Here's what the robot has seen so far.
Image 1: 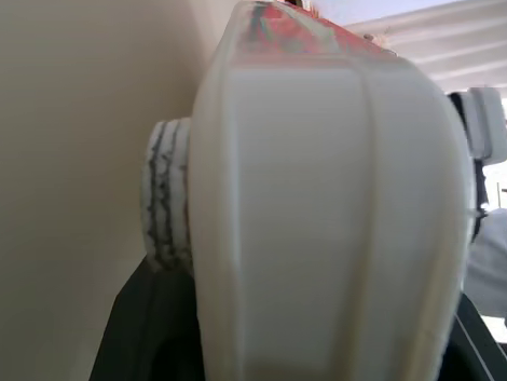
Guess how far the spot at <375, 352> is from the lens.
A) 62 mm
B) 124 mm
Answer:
A
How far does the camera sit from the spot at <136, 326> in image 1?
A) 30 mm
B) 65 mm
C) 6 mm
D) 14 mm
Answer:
B
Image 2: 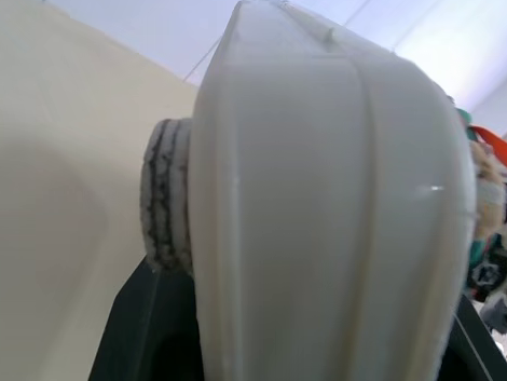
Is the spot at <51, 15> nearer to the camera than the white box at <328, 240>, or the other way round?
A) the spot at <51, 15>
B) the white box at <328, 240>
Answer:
B
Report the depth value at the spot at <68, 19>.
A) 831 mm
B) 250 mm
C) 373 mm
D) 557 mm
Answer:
D
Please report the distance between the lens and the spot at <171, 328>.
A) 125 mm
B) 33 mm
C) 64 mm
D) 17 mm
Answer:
C
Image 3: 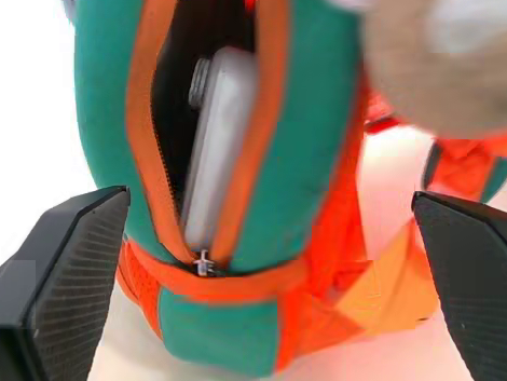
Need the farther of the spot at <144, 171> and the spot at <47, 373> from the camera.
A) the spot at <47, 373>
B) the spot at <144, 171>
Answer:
B
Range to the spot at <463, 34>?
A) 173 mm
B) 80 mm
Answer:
B
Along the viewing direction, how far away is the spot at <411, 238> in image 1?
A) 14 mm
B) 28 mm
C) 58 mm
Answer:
C
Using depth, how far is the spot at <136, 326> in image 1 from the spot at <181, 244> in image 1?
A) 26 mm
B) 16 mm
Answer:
B
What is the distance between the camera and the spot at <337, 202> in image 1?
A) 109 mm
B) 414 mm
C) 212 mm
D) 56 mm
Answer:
D
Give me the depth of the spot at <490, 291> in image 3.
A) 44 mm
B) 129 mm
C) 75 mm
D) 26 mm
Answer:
C
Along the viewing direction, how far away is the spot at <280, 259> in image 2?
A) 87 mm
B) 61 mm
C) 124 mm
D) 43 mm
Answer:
B
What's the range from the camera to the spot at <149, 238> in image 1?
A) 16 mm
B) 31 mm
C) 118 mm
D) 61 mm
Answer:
D
